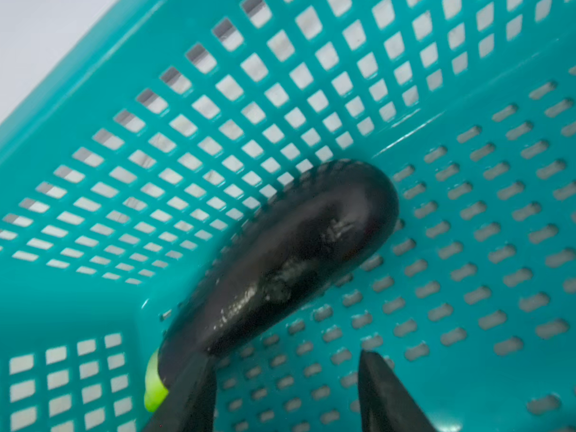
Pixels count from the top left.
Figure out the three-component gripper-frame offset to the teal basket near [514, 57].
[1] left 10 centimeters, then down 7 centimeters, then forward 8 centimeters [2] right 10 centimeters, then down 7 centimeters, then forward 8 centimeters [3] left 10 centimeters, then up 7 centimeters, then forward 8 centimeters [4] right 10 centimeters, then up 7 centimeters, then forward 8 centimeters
4
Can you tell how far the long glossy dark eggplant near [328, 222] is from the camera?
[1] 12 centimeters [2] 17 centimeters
1
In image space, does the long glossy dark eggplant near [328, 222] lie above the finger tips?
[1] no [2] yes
2
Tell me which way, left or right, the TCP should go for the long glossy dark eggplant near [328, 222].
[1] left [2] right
2
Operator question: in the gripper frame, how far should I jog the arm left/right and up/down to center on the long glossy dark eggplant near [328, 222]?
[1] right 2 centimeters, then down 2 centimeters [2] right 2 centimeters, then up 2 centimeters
2
